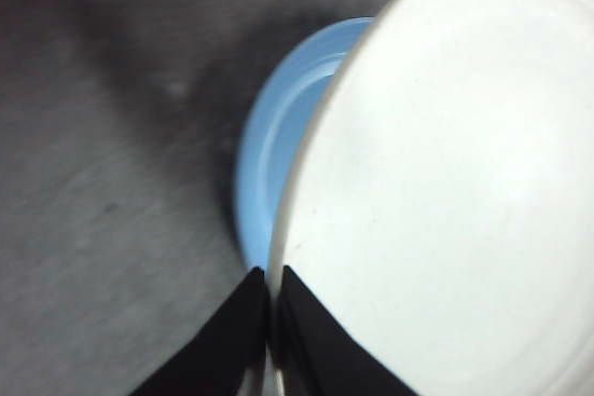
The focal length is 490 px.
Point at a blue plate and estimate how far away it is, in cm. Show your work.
Location: (281, 135)
Opposite edges: (238, 239), (327, 27)
Apparent size = √((327 − 238)² + (239 − 27)²) = 230 px
Real size ≈ 13.1 cm
Depth = focal length × real size ÷ apparent size = 490 × 13.1 ÷ 230 = 27.9 cm
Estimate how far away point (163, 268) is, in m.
0.26
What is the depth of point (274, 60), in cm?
29.2
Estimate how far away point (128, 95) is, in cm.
24.7
